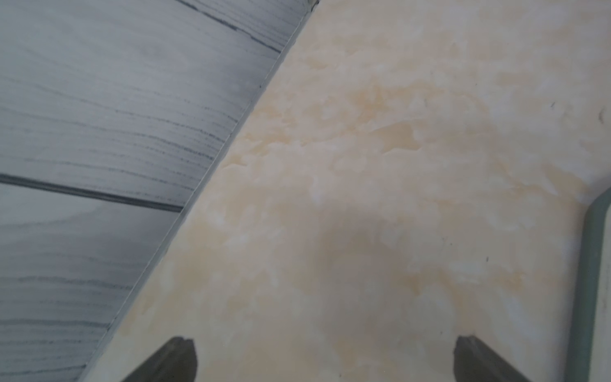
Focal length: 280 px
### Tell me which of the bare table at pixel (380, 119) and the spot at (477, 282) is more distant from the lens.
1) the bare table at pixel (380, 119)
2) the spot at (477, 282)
1)

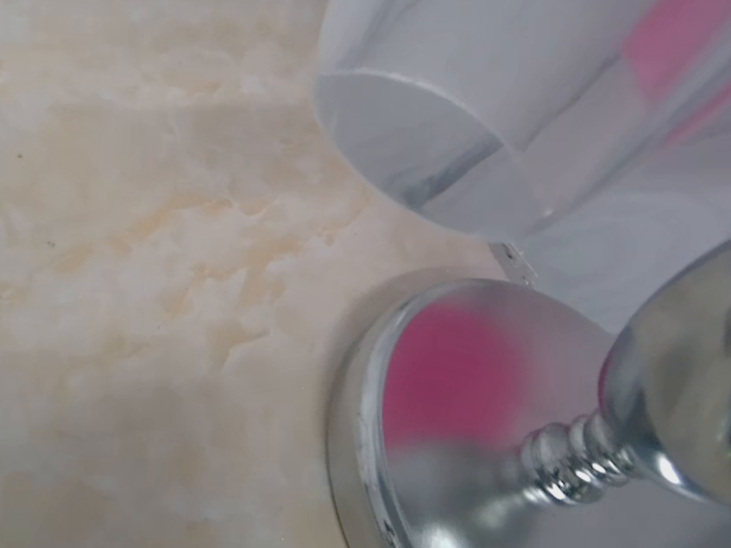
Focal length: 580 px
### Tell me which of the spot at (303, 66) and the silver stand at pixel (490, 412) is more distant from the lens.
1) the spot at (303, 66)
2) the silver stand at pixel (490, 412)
1)

